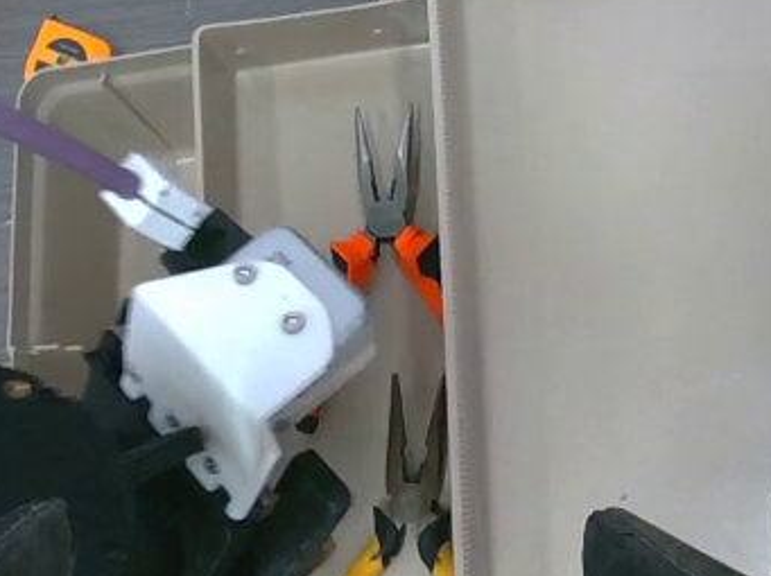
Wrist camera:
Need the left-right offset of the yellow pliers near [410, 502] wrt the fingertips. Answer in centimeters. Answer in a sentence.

Centering the tool tip on the yellow pliers near [410, 502] calls for a sideways translation of 3.6 cm right.

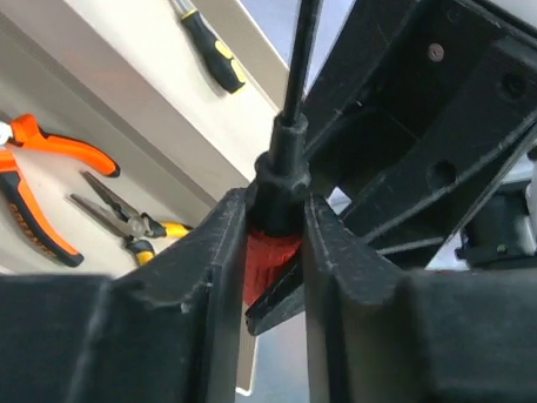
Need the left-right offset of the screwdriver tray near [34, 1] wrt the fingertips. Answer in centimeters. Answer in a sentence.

Centering the tool tip on the screwdriver tray near [34, 1] calls for a sideways translation of 13.5 cm left.

